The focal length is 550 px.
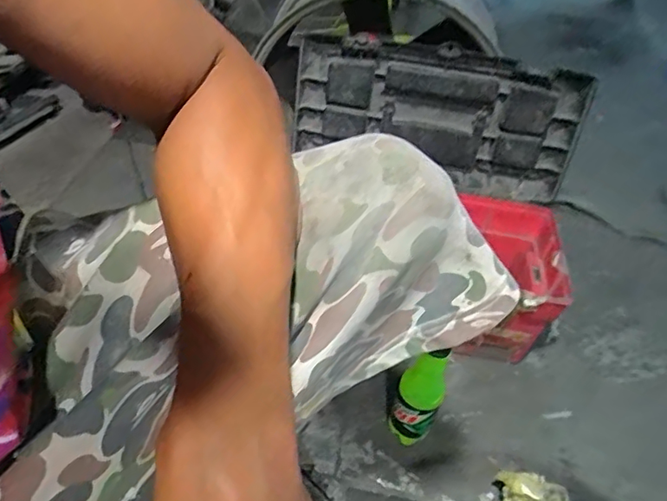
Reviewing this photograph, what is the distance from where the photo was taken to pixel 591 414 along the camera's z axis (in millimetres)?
795

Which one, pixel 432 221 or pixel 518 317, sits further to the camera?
pixel 518 317

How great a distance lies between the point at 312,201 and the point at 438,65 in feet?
1.869

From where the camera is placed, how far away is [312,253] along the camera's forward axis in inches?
12.47

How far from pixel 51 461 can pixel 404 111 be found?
2.350 feet

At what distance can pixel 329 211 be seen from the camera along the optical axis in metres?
0.326

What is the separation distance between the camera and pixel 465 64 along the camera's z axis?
0.803 meters

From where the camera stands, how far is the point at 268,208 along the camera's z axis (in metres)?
0.284

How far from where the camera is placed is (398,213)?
312 mm

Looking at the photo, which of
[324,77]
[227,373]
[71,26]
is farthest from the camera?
[324,77]

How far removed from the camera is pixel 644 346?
88.3 cm

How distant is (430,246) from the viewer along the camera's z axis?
332 mm

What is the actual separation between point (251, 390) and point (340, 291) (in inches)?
3.89

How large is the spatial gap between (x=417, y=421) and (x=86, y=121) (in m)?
1.010

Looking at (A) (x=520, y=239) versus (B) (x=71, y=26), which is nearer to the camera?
(B) (x=71, y=26)

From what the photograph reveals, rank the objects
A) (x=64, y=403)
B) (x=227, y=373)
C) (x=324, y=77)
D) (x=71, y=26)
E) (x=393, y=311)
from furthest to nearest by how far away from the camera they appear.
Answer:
(x=324, y=77)
(x=393, y=311)
(x=64, y=403)
(x=71, y=26)
(x=227, y=373)

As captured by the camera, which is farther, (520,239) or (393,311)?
(520,239)

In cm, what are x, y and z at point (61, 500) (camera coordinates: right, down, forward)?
(-13.6, 12.5, 27.3)

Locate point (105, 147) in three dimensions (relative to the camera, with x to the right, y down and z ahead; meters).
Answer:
(-0.505, -0.227, 1.208)

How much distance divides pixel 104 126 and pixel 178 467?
1177mm

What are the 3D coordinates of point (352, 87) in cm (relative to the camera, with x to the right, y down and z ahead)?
(3.0, -25.0, 83.6)

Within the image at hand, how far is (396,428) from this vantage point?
0.720 m

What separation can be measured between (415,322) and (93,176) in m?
1.024
